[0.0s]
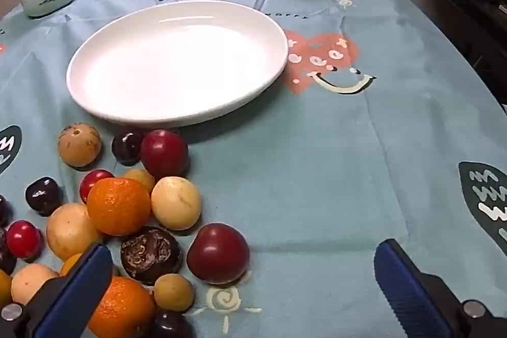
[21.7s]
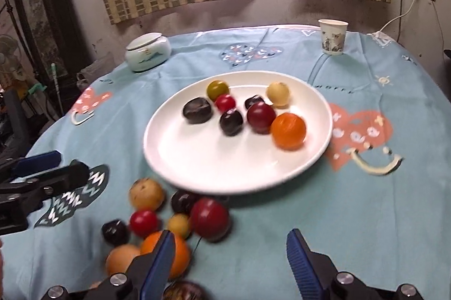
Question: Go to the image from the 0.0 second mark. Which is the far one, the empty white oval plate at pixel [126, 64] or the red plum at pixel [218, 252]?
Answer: empty white oval plate

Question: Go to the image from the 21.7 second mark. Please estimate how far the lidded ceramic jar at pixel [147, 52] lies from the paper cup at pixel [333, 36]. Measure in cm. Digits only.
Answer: 47.5

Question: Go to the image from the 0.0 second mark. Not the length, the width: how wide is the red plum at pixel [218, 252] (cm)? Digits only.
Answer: 3.8

